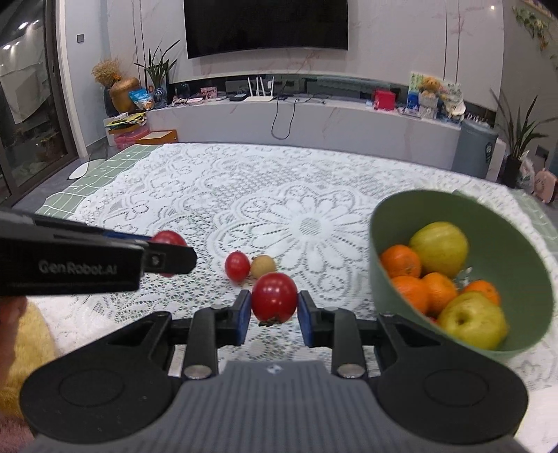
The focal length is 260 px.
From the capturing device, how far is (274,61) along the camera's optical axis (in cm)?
160.4

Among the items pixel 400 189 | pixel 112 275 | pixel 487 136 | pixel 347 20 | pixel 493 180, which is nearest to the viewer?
pixel 112 275

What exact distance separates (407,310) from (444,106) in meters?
1.891

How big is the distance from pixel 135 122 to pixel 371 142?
6.056ft

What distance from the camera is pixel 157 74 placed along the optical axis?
1.785 m

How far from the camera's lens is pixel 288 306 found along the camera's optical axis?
0.136 metres

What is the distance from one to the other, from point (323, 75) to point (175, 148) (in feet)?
4.882

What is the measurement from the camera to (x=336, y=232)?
32.6cm

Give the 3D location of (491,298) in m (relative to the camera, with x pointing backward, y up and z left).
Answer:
(-0.178, -0.059, -0.203)

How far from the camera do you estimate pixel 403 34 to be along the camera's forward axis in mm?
1207

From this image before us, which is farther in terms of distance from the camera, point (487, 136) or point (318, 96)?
point (318, 96)

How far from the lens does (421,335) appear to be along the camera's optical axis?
2.80 inches

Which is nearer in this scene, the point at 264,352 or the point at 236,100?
the point at 264,352

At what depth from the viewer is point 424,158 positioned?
1.477 metres

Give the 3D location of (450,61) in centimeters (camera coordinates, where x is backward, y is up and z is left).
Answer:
(-119.6, 120.5, -121.4)

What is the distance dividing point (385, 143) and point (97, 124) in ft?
9.172

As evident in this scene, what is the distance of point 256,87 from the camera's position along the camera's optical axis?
1.725 meters
